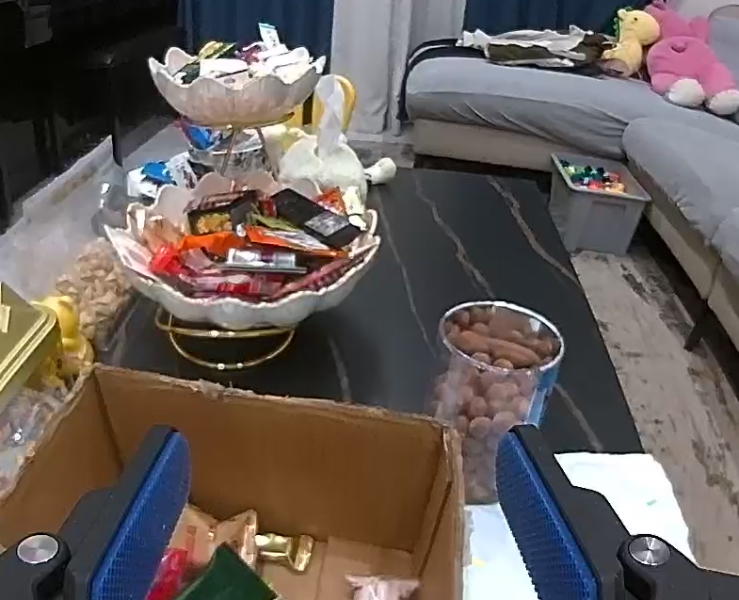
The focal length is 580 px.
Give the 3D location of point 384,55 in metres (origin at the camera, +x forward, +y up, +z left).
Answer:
(2.376, 1.065, -0.073)

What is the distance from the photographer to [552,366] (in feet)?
1.298

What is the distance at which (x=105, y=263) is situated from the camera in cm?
67.7

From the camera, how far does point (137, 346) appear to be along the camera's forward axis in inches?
23.44

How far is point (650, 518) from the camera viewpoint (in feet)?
1.426

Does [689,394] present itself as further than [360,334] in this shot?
Yes

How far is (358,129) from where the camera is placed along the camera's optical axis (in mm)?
2544

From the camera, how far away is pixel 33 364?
0.421 m

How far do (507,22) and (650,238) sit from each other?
123.8cm

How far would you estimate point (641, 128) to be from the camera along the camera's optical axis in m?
1.612

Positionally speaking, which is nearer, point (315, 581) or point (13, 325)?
point (315, 581)

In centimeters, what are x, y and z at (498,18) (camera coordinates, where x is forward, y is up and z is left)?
(234.8, 125.6, -59.2)

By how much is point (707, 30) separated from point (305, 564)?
272.9cm

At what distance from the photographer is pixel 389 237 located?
0.840 metres

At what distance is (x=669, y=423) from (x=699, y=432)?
0.247 ft

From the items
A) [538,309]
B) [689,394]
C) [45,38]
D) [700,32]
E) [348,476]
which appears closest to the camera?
[348,476]

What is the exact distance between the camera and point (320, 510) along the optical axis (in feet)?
1.260

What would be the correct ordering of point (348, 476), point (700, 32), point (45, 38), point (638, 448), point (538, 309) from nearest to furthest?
point (348, 476) → point (638, 448) → point (538, 309) → point (45, 38) → point (700, 32)

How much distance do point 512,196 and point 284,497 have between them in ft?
2.545

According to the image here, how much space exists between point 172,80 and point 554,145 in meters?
1.544

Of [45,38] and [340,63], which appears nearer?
[45,38]

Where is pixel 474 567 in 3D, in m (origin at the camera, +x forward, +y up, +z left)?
(0.402, -0.202, -0.081)

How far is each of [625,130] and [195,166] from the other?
1.447m
